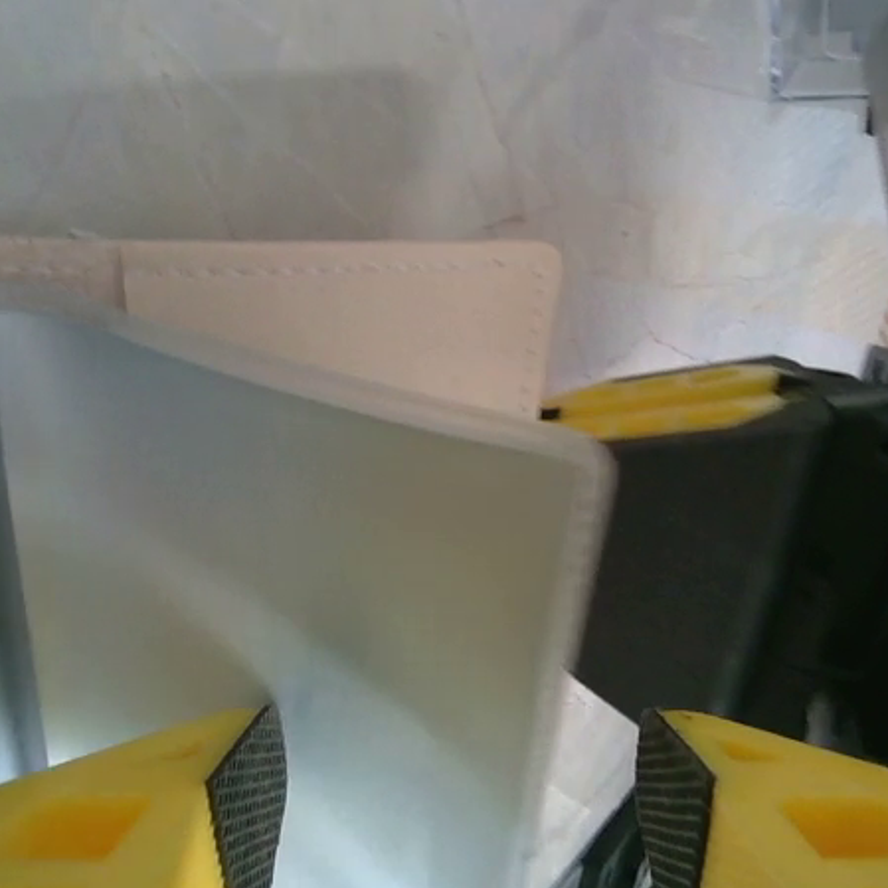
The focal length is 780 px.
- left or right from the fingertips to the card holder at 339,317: Left
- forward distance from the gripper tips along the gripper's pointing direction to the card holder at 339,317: 5.0 cm
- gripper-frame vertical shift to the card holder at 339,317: Up: 3.9 cm
